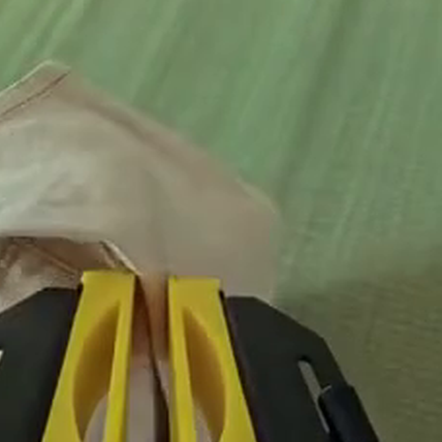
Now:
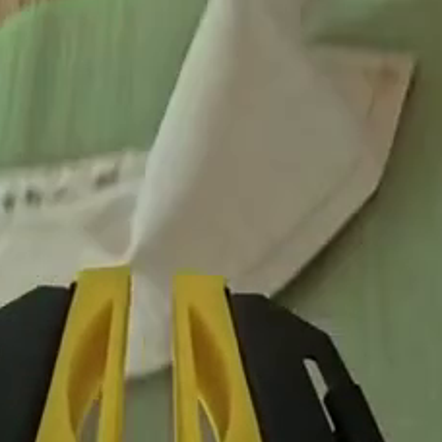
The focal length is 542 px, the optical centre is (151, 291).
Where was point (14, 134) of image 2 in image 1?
[317, 40]
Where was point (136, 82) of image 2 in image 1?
out of view
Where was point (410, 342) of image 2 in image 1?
out of view
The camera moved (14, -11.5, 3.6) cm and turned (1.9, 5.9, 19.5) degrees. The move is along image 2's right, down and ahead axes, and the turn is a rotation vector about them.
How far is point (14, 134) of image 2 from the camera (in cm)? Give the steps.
Match in image 1: (317, 40)
Lens distortion: too large to triangulate
Depth ≈ 44.5 cm
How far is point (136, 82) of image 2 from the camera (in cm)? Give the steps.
Match in image 1: out of view, so can't triangulate
Depth ≈ 40.4 cm
